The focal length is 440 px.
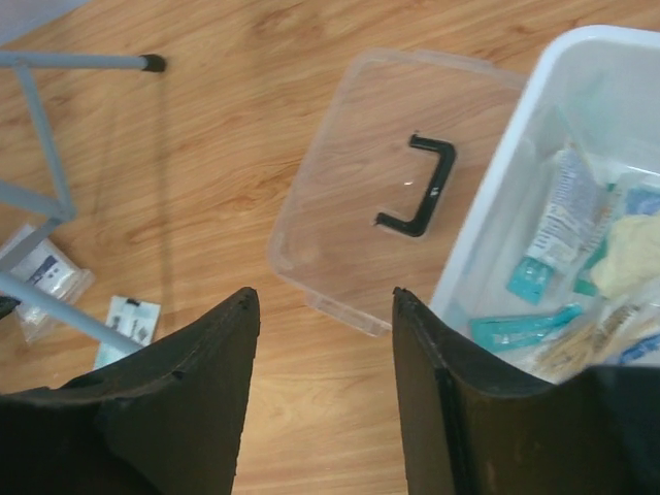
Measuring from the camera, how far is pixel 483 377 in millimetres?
74

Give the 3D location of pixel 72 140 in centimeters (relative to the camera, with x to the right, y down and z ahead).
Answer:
(-30.4, -12.6, 52.4)

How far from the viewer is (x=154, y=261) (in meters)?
0.44

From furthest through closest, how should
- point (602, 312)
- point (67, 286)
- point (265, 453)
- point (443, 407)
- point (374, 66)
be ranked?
point (67, 286) → point (374, 66) → point (265, 453) → point (602, 312) → point (443, 407)

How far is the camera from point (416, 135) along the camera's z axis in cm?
34.9

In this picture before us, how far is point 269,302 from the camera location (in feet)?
1.26

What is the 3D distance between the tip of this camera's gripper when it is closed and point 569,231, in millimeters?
192

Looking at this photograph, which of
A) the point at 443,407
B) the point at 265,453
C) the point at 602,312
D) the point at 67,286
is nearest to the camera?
the point at 443,407

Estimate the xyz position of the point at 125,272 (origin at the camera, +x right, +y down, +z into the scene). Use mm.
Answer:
(-207, 25, 451)

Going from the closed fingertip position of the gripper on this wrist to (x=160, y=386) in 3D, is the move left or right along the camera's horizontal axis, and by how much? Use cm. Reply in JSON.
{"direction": "left", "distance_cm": 2.4}

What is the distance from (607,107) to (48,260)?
1.678 ft

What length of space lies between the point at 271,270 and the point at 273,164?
0.10m

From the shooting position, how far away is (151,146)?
0.48m

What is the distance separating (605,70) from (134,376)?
268mm

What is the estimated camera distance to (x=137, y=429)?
6.3 centimetres

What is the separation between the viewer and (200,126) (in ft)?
1.51

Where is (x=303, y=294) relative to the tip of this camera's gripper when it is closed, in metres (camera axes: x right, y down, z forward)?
(-0.019, 0.023, 0.227)

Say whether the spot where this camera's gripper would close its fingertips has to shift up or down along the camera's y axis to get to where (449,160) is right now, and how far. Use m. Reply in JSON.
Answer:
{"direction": "up", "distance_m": 0.083}

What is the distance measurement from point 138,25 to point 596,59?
0.51 meters

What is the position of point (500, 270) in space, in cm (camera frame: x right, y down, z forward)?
(12.2, 1.6, 31.4)

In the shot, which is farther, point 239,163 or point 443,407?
point 239,163

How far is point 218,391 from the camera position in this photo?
0.10 m

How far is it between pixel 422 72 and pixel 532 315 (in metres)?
0.22

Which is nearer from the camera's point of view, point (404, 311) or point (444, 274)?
point (404, 311)

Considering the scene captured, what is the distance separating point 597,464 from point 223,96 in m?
0.48

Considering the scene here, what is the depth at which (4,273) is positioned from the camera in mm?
319

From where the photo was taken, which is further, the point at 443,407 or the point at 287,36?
the point at 287,36
